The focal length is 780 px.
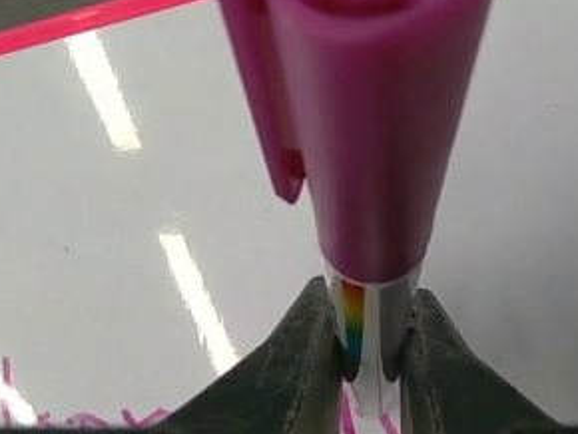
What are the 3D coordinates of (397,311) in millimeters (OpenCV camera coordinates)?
(14, 12, 100)

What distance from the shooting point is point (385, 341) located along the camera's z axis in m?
0.11

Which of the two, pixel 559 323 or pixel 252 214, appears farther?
pixel 252 214

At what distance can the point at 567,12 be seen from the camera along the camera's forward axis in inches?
6.27

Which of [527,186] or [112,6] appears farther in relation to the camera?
[112,6]

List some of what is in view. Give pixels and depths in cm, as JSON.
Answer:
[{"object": "magenta cap", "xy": [369, 32], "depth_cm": 4.4}]

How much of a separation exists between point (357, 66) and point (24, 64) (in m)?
0.18

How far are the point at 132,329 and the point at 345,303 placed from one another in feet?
0.41

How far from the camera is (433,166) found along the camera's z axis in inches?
2.37

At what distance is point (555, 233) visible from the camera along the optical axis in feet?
0.55

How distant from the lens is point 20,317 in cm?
22.6

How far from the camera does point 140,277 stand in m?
0.21

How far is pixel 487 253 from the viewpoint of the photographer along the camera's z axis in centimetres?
17.5

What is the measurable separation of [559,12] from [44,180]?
0.14 meters

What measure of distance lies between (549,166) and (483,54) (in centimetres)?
2.9

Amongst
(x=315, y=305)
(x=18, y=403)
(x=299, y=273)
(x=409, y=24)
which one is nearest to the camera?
(x=409, y=24)

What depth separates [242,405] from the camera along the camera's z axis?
0.09m

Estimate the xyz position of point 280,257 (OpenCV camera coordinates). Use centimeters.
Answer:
(-0.2, 1.0, 19.4)
